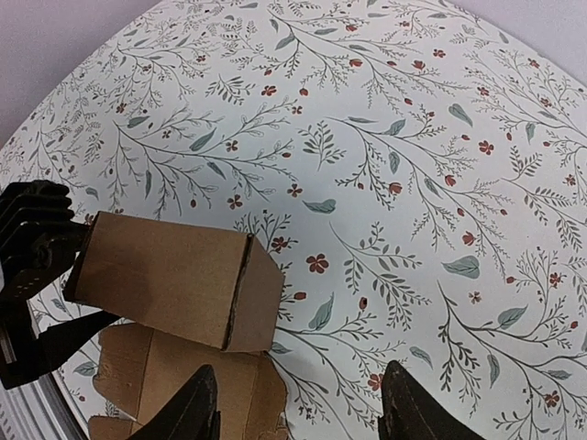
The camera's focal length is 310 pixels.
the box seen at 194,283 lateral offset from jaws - left: 51 millimetres
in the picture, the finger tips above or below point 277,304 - below
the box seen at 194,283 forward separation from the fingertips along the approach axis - 60 millimetres
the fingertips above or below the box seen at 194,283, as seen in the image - below
